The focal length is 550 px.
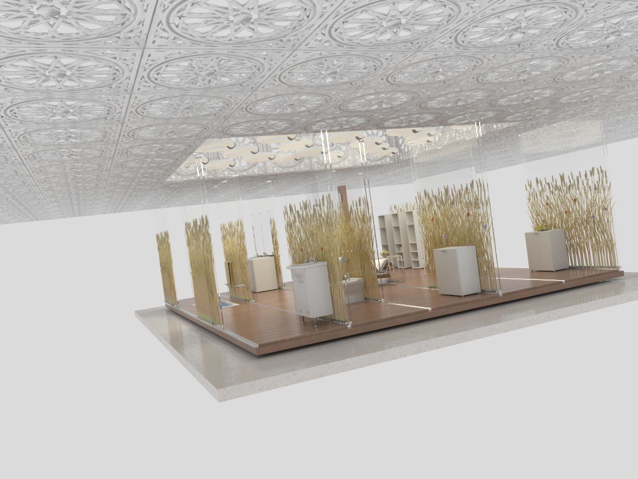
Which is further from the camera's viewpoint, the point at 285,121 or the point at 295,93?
the point at 285,121

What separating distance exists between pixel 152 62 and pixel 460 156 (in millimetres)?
5309

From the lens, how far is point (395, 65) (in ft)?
18.1

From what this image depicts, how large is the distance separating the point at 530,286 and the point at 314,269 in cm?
346

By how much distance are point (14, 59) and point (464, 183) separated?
6294 mm

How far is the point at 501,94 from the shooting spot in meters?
7.62

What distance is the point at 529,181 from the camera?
10.6 m

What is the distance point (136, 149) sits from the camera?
819cm

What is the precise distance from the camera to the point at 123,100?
5.53 meters

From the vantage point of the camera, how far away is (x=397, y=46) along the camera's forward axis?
4.94m

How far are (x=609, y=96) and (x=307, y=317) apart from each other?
6014 millimetres

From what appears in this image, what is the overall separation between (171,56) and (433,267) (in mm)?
6267

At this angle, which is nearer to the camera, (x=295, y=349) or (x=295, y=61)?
(x=295, y=61)

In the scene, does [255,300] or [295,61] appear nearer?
[295,61]

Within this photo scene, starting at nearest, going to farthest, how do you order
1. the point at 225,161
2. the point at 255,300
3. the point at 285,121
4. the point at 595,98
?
the point at 285,121, the point at 595,98, the point at 255,300, the point at 225,161

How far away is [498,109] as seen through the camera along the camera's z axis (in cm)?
873

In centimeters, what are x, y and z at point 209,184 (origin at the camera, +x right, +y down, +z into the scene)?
(-278, -139, 1407)

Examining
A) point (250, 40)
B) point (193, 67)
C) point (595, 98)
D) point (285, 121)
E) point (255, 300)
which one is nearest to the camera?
point (250, 40)

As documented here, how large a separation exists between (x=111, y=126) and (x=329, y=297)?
3.45 m

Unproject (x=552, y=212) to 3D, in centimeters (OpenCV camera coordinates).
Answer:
(429, -49, 1017)

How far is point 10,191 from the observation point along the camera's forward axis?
35.2 feet

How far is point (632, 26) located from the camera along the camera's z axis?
5.27 m

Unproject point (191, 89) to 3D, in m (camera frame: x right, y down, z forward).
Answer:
(-1.25, -1.47, 5.43)
